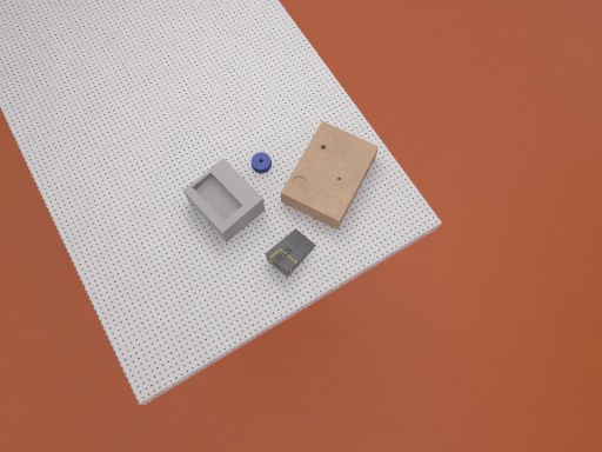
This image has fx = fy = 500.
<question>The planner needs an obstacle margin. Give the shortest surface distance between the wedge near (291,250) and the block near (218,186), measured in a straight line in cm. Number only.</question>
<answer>5.7</answer>
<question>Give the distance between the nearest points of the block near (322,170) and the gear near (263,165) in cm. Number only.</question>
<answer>4.3</answer>
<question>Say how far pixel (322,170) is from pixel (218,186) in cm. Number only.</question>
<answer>16.5</answer>
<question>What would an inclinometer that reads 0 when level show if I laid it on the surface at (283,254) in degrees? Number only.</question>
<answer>29</answer>
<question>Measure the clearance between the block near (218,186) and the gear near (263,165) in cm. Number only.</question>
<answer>3.2</answer>
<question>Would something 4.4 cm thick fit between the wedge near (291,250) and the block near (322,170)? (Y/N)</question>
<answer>N</answer>
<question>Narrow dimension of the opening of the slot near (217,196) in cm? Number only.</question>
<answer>3.7</answer>
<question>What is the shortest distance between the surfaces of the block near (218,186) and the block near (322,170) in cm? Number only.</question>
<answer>2.9</answer>
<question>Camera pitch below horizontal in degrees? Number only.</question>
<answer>71</answer>
